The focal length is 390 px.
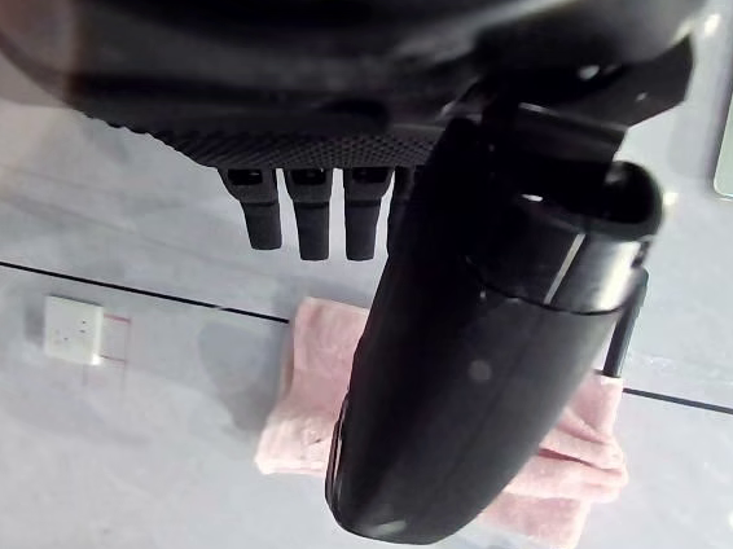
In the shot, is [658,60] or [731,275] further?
[731,275]

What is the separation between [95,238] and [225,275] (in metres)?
0.207

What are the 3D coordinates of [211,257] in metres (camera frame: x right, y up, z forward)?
(-0.199, 0.022, 0.515)

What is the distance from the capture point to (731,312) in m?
0.381

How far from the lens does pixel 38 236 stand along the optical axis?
581mm

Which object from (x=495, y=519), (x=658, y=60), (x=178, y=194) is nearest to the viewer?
(x=658, y=60)

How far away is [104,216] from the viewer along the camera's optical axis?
0.554 meters

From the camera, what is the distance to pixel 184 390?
0.526 meters

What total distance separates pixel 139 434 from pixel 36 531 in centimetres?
26.2

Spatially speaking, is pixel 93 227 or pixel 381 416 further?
pixel 93 227

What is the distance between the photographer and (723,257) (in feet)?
1.257

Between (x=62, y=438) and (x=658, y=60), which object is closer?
(x=658, y=60)

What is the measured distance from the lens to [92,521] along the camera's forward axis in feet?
1.855

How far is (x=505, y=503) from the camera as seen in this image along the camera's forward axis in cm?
36.2

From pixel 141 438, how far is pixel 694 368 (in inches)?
26.33

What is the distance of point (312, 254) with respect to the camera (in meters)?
0.190

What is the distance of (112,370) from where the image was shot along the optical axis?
1.815 feet

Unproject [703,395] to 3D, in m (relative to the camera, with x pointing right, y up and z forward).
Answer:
(0.337, -0.121, 0.387)

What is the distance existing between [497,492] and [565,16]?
0.081 meters

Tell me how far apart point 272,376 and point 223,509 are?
0.643 feet

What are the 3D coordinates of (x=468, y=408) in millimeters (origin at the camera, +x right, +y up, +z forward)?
(16, -21, 60)

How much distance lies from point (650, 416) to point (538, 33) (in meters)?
0.478

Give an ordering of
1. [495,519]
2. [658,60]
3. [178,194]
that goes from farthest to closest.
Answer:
[178,194], [495,519], [658,60]
